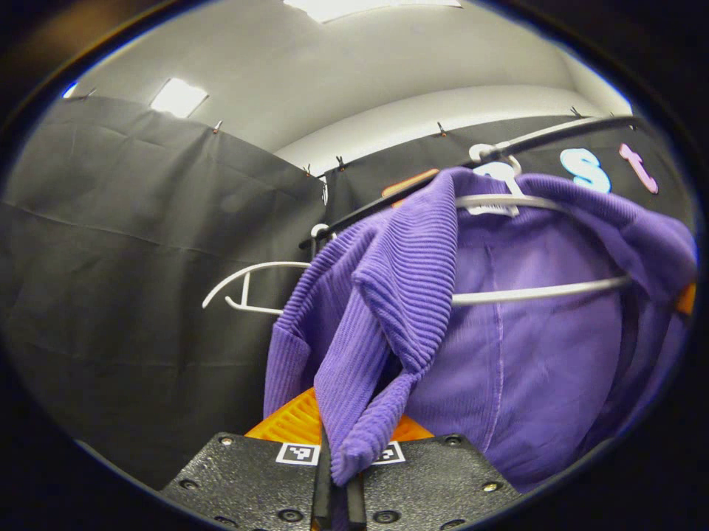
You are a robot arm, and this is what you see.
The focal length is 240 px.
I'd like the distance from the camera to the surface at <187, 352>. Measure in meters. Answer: 0.487 meters
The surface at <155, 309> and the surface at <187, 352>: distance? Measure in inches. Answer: 6.3 inches
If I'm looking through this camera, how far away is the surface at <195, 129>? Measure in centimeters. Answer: 65.4 centimeters
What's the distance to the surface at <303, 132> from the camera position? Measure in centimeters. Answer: 222.0 centimeters
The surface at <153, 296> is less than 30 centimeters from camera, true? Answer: no
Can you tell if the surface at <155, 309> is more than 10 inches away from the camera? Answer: yes
